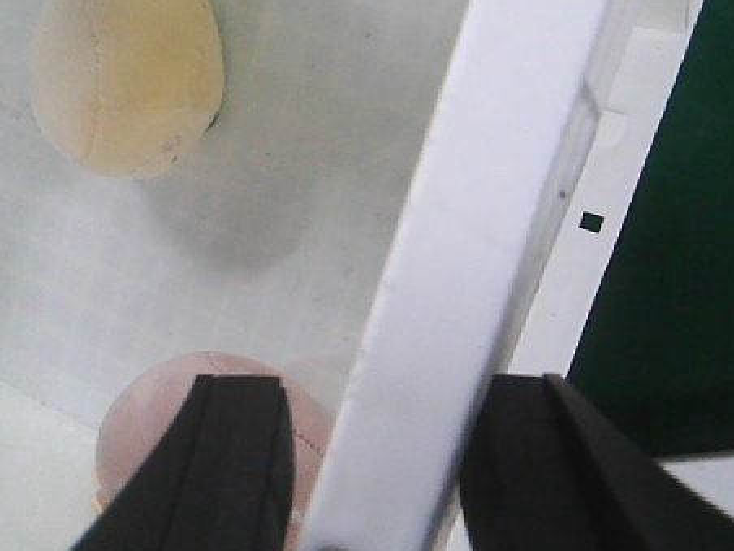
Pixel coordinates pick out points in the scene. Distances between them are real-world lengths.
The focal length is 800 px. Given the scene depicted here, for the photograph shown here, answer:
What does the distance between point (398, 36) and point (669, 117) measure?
4.50 inches

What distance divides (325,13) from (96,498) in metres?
0.219

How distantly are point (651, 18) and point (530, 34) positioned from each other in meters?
0.189

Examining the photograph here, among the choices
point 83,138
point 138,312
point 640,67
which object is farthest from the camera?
point 138,312

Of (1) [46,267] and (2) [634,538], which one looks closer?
(2) [634,538]

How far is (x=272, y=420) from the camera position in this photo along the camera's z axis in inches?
3.84

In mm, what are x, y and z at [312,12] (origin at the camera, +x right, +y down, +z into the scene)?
(-23, -112, 335)

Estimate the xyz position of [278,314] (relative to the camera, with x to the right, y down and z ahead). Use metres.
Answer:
(-0.038, 0.017, 0.351)

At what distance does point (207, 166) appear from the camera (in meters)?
0.356

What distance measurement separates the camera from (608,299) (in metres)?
0.332

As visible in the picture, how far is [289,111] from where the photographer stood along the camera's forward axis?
1.122ft

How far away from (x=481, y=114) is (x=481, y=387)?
1.17 inches

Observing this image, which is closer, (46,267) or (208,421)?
(208,421)

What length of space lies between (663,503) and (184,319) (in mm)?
305

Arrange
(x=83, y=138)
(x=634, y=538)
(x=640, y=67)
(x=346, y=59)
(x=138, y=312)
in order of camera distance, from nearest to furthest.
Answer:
(x=634, y=538) < (x=640, y=67) < (x=83, y=138) < (x=346, y=59) < (x=138, y=312)

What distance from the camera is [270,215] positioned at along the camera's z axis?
0.349m

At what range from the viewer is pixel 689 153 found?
31.7 cm

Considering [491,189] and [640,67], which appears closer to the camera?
[491,189]

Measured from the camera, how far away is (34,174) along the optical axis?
38.5cm

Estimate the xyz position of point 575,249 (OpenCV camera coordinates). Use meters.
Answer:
(0.069, -0.009, 0.263)

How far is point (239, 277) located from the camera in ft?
1.168

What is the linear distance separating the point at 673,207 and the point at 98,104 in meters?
0.224

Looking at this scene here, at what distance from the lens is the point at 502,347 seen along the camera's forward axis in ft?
0.291
